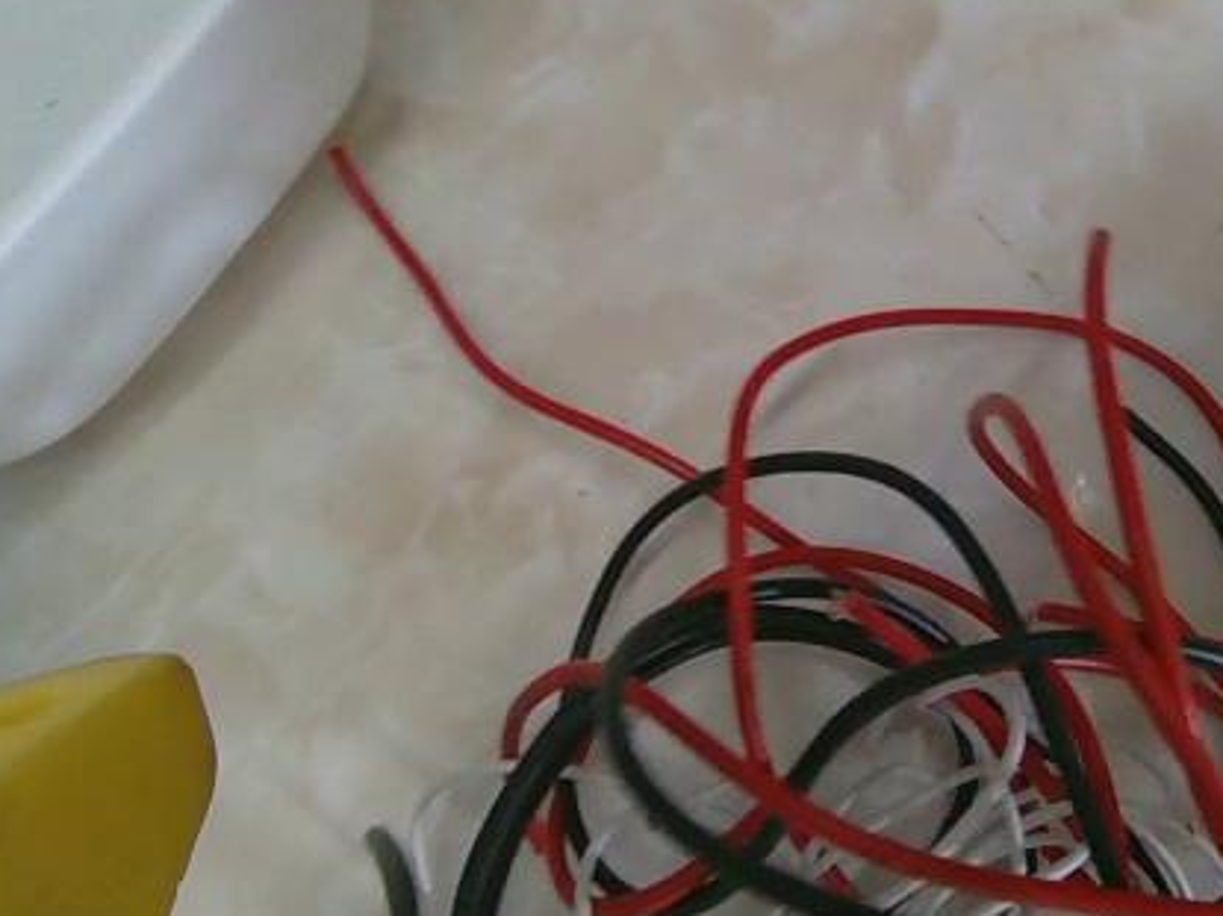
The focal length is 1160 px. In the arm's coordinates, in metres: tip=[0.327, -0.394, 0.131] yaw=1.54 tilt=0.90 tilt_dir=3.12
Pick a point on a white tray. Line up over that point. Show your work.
White tray: pixel (113, 181)
Going straight down, the gripper lands at: (780, 782)
Offset right in the picture ≈ -0.106 m
Offset up in the picture ≈ 0.084 m
Picture right, in the arm's axes = (cos(yaw), sin(yaw)) = (cos(1.54), sin(1.54)) = (0.031, 1.000)
Picture up, in the arm's axes = (-sin(yaw), cos(yaw)) = (-1.000, 0.031)
Move = offset right × picture right + offset up × picture up = -0.106 × (0.031, 1.000) + 0.084 × (-1.000, 0.031) = (-0.087, -0.103) m
Target = tip + move = (0.327, -0.394) + (-0.087, -0.103) = (0.240, -0.497) m
Length of the move = √((-0.087)² + (-0.103)²) = 0.135 m
Lined up before moving (within 0.02 m)? 0.135 ≥ 0.02, so no
